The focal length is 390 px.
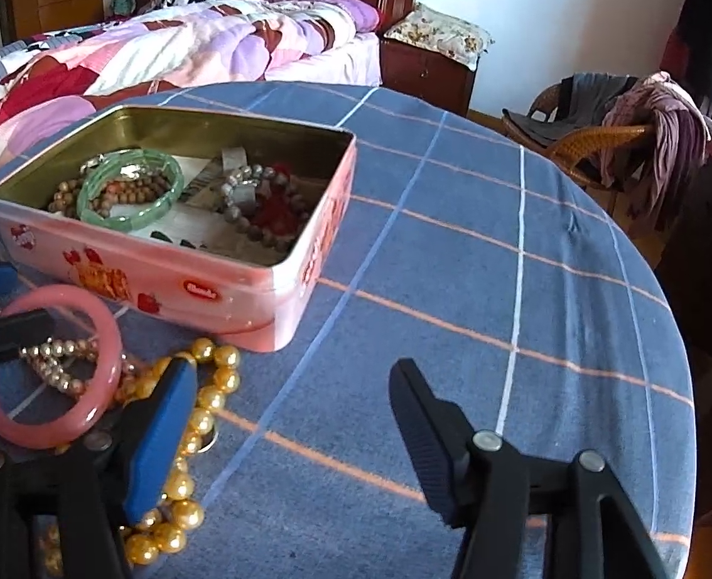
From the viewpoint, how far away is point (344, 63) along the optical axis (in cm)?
139.4

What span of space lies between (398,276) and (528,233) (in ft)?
0.40

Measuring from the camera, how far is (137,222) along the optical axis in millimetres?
197

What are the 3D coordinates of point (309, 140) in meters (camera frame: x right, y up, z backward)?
(-0.029, 0.101, -0.247)

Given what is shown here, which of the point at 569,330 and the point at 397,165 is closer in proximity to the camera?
the point at 569,330

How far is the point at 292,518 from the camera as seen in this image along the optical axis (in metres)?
0.12

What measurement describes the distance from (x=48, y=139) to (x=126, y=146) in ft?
0.37

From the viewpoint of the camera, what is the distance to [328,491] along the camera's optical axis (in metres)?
0.13

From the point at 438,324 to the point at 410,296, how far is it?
2.2 cm

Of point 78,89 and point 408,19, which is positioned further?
point 408,19

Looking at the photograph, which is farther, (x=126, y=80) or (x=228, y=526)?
(x=126, y=80)

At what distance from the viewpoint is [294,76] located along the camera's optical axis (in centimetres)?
105.6

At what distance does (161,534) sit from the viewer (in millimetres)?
94

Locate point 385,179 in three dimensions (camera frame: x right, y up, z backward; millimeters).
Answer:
(24, 83, -288)

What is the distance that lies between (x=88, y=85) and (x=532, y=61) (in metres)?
2.27

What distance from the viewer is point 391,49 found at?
5.738ft

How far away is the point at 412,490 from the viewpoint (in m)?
0.13
